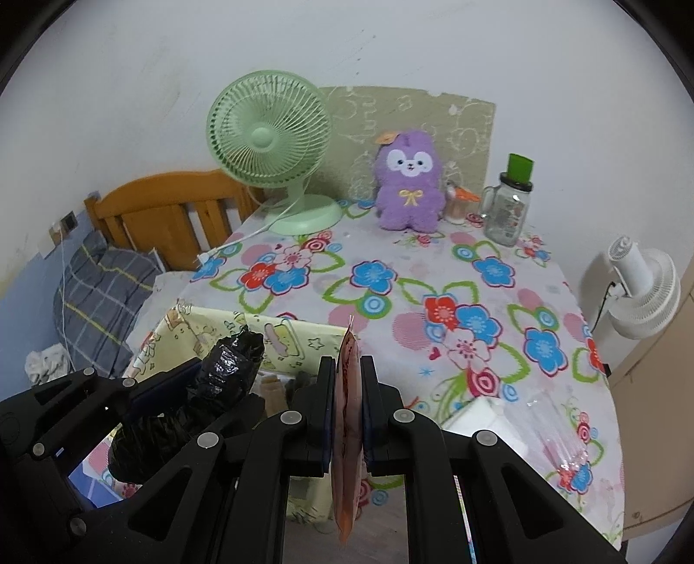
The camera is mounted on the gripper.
how about point (460, 446), is it farther than 100 millimetres from the camera
(yes/no) No.
500 millimetres — is point (379, 329) closer than that to the camera? (yes/no) Yes.
Check whether the distance from the camera to point (499, 274) is below 600 millimetres. (yes/no) Yes.
In terms of depth, which comes first from the camera: point (198, 113) or point (215, 347)? Point (215, 347).
